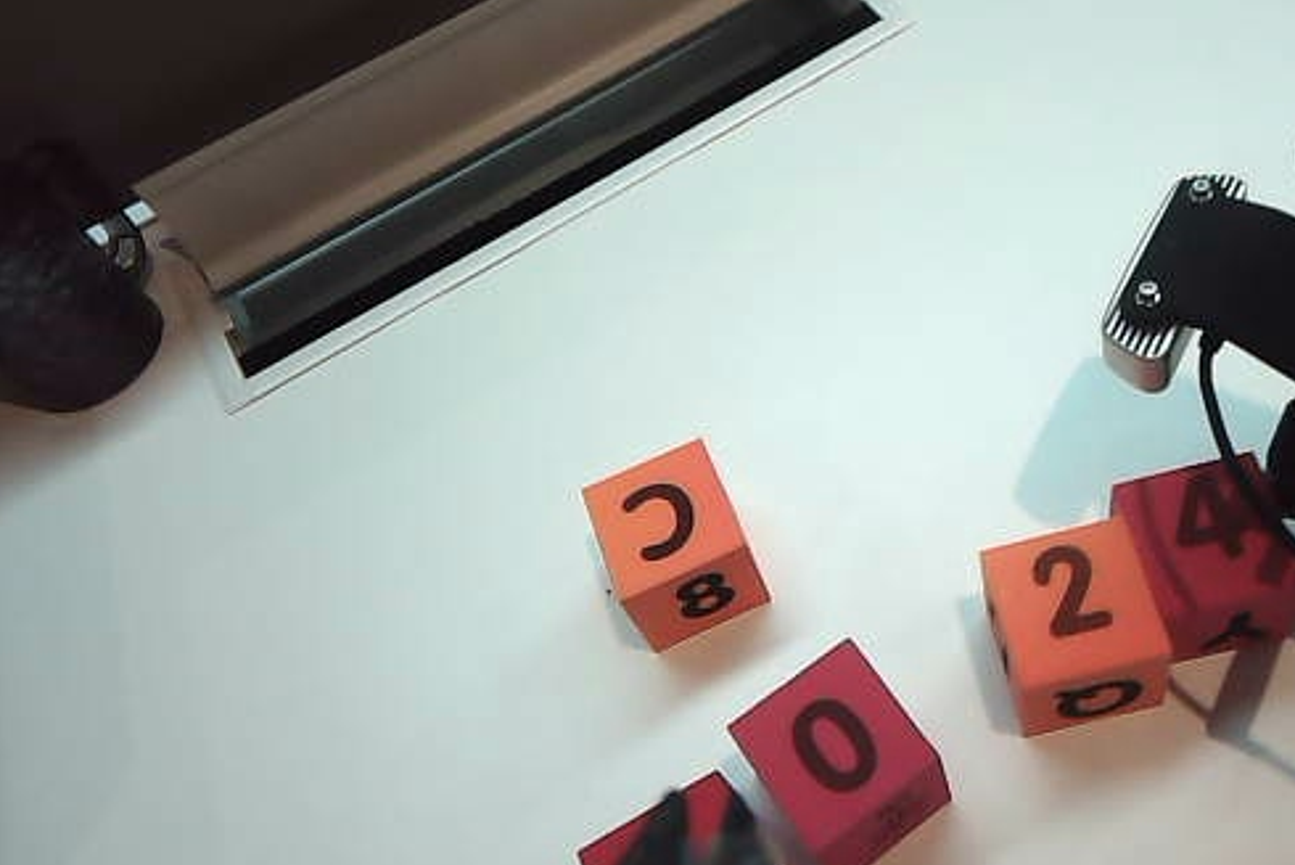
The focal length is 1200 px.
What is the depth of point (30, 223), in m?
0.535
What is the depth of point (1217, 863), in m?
0.395
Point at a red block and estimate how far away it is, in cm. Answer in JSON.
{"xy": [839, 755], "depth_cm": 38.4}
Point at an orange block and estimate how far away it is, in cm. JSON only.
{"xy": [675, 548], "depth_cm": 43.5}
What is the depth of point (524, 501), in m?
0.518
